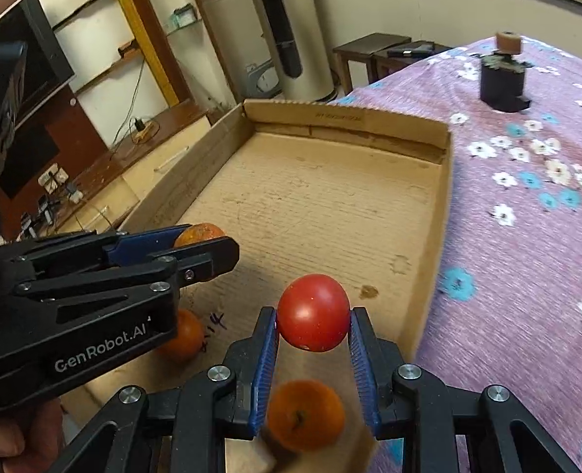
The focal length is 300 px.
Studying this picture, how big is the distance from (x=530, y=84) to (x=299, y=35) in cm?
162.5

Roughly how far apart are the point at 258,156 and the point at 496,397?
263 mm

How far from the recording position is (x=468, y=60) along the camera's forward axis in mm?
339

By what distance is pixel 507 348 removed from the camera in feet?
0.425

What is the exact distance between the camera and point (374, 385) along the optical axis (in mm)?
75

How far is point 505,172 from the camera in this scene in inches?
8.12

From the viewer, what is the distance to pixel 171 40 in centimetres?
147.3

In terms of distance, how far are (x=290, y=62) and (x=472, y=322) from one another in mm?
1890

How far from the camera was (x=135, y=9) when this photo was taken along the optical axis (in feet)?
3.929

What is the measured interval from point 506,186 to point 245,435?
247mm

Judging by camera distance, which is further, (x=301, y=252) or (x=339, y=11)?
(x=339, y=11)

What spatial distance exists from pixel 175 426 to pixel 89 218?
175.5 cm

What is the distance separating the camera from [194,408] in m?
0.065

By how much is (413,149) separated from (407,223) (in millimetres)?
77

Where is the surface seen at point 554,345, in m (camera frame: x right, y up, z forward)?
(0.153, -0.065, 0.117)

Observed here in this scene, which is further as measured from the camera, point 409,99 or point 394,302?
point 409,99

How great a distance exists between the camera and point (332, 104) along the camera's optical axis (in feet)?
0.805

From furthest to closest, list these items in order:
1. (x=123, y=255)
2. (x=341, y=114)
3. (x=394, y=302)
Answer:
1. (x=341, y=114)
2. (x=394, y=302)
3. (x=123, y=255)

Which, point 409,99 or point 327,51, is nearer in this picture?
point 409,99

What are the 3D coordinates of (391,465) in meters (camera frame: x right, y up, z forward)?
(0.048, -0.115, 0.113)

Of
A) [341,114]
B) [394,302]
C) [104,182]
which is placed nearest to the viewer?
[394,302]

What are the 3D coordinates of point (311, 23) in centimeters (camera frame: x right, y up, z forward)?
(10.5, 130.7, 151.9)

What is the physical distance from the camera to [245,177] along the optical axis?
0.859ft
